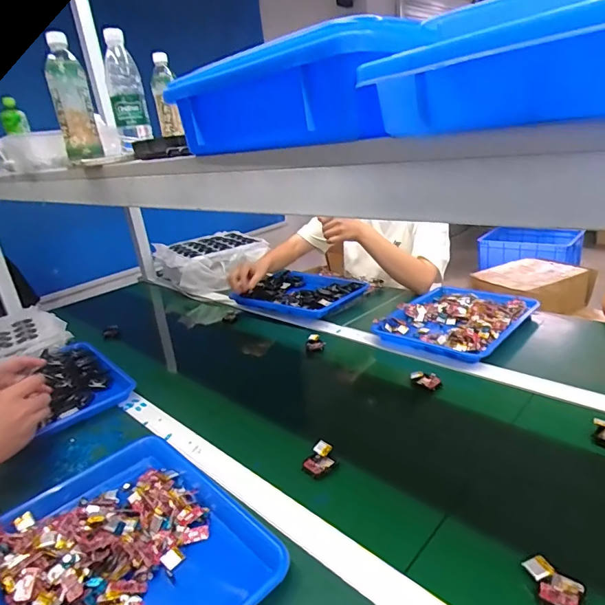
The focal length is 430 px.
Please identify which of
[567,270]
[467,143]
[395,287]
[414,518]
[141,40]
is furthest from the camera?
[567,270]

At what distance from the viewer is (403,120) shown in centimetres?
27.4

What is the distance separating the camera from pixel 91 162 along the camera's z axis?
64.7 centimetres

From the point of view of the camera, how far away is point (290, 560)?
44.2 centimetres

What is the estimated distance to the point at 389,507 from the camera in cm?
52.2

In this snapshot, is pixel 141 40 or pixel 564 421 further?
pixel 141 40

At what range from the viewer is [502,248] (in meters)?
2.605

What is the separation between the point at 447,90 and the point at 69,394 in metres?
0.823

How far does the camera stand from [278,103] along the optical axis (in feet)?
1.415

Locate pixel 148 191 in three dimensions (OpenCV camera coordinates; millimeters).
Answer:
(-201, -145, 567)

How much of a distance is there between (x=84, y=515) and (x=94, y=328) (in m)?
0.699

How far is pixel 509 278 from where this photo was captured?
2.300 metres

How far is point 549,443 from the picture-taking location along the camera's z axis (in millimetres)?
564

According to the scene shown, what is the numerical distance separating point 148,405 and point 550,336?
79.2 centimetres

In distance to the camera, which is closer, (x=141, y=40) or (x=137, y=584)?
(x=137, y=584)

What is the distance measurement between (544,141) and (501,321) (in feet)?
2.251

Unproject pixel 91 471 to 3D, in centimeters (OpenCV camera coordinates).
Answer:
(-29.5, 23.7, 60.7)

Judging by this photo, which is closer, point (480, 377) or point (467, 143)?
point (467, 143)

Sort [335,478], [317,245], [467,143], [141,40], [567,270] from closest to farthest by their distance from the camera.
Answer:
[467,143] < [335,478] < [141,40] < [317,245] < [567,270]

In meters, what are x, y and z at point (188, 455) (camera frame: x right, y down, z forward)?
(-0.172, 0.231, 0.656)

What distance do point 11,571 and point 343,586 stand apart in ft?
1.142

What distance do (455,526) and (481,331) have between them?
43.3 centimetres

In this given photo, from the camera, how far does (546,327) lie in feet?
2.903
